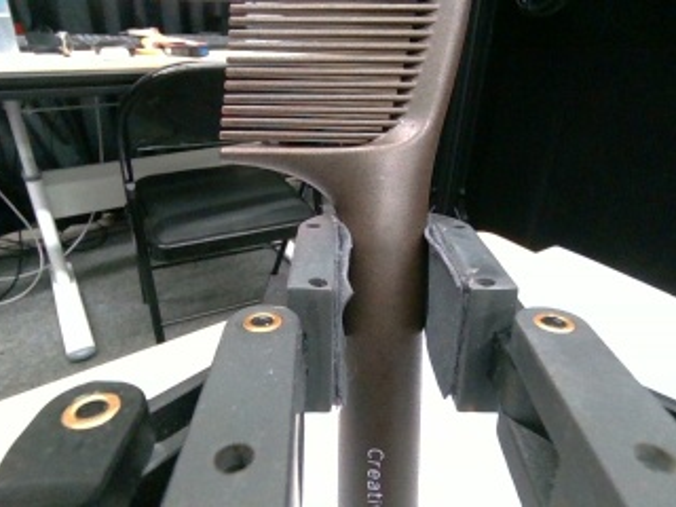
Distance of the surface at column 634, row 146 from the lens (centimeters)?
=> 101.7
How far is the surface at column 548, row 271 to the brown plastic comb seen at column 383, row 212 (centimeters)?
=> 43.2
Which one's nearer, the brown plastic comb seen at column 383, row 212 or the surface at column 197, row 229?
=> brown plastic comb seen at column 383, row 212
Which sits in front relative to the camera, the surface at column 548, row 271 or the surface at column 366, row 351?
=> surface at column 366, row 351
